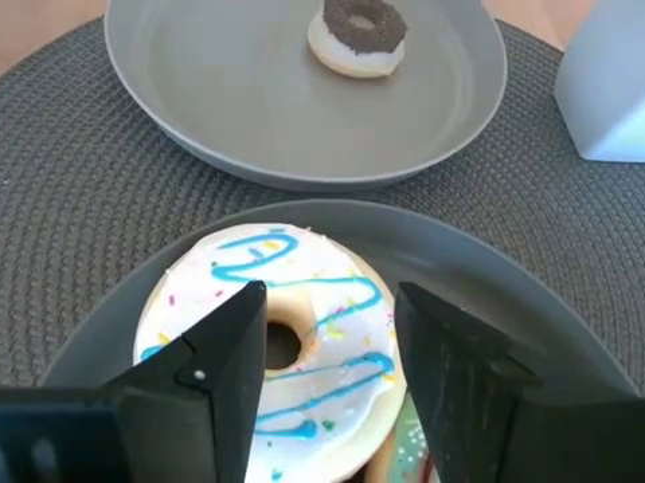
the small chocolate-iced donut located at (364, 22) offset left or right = Right by 2.6 centimetres.
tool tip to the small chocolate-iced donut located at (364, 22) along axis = 14.3 centimetres.
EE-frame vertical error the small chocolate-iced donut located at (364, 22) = Up by 8.2 centimetres.
